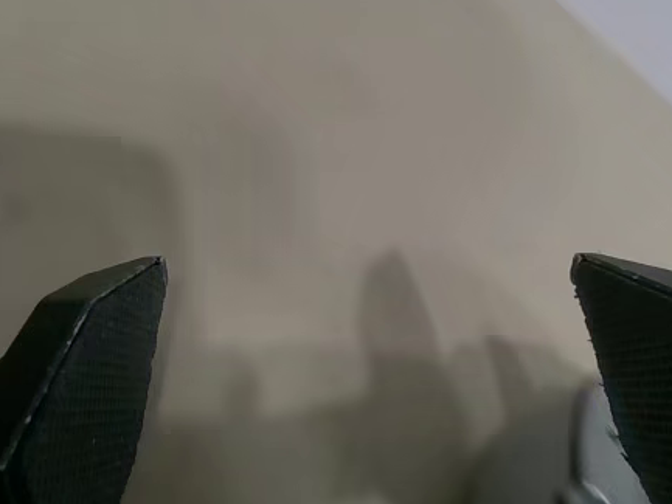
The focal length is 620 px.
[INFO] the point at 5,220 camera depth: 10.0 cm
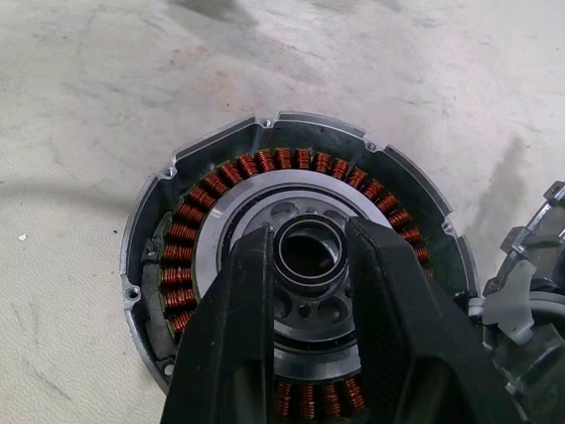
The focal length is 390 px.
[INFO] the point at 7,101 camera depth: 12.8 cm
